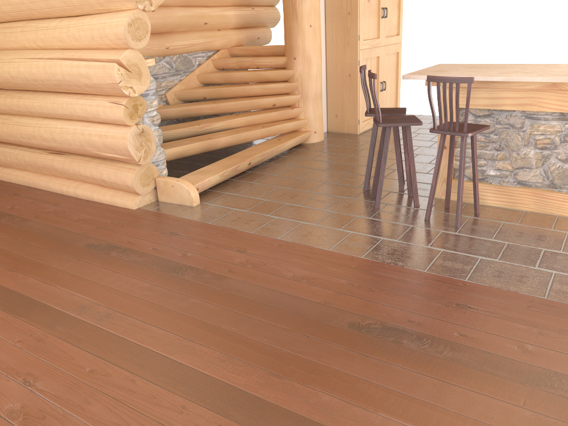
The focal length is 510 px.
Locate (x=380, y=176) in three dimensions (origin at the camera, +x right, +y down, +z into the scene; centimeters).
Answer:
(96, -36, 501)

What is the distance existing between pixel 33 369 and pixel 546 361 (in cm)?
290

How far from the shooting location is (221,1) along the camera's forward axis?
7.77 m

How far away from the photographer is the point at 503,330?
3.06 metres

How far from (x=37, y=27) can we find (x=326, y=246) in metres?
4.08

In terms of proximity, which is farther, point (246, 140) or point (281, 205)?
point (246, 140)

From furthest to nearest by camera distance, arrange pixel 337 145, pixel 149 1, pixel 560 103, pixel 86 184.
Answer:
pixel 337 145, pixel 86 184, pixel 149 1, pixel 560 103

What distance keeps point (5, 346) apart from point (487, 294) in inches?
124

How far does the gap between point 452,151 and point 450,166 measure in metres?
0.15

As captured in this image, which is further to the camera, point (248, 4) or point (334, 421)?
point (248, 4)

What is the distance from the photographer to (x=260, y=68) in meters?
7.87

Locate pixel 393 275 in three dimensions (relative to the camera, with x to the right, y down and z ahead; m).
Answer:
(0.81, 0.47, 3.78)

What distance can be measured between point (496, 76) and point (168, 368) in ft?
12.0

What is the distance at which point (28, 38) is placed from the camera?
18.7 ft

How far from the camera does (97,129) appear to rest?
5.40 meters

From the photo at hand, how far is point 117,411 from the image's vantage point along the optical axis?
258 centimetres

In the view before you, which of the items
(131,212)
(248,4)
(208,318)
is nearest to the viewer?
(208,318)

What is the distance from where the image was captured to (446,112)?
4283mm

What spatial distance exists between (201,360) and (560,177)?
3639 mm

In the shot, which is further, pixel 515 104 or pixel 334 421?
pixel 515 104

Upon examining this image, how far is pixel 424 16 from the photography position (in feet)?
38.2

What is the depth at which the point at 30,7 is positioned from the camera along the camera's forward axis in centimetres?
548

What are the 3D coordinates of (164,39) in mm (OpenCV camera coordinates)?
(-1644, -2395, 6982)
